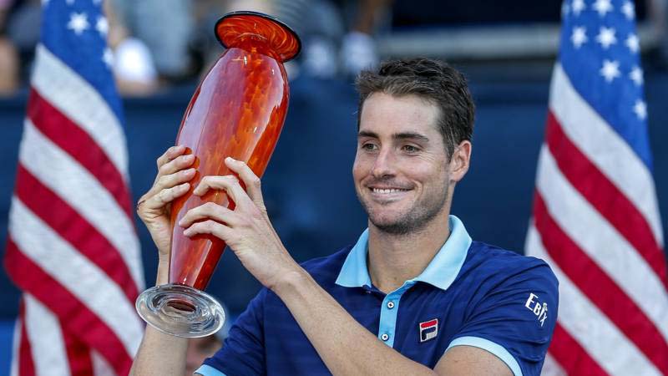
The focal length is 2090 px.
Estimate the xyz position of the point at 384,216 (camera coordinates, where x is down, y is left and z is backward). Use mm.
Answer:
(66, -116, -4816)

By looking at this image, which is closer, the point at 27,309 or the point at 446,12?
the point at 27,309

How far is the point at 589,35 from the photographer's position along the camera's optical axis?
27.0ft

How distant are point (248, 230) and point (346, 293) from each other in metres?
0.88

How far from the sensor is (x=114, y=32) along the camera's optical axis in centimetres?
1209

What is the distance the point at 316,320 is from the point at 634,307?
3.75 meters

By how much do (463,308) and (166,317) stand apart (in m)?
0.71

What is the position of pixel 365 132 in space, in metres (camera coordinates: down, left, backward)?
(-0.13, -0.07, -4.81)

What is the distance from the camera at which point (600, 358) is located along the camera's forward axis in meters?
7.77

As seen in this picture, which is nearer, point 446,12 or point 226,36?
point 226,36

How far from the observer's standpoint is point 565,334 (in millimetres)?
7832

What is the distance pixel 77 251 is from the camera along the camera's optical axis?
8.19 metres

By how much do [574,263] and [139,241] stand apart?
3929 millimetres

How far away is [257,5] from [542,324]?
304 inches

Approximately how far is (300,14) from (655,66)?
2718mm

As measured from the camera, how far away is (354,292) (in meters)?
4.97

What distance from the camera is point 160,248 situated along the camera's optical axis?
480 centimetres

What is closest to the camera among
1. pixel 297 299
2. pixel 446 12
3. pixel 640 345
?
pixel 297 299

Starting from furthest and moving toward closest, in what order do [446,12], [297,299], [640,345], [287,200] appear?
[446,12]
[287,200]
[640,345]
[297,299]

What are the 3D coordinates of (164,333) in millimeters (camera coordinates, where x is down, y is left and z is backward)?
(340, 397, -4887)

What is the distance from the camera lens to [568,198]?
26.5 feet

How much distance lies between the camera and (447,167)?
4902 mm

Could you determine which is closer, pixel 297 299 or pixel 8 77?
pixel 297 299
